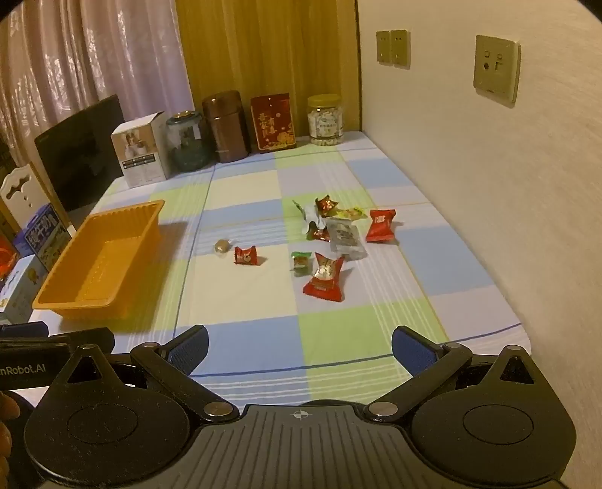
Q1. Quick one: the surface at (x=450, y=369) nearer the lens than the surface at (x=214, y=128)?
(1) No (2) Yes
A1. 2

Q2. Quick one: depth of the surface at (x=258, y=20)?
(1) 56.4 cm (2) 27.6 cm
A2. 1

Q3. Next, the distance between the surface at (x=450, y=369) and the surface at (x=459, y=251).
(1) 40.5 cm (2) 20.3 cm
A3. 1

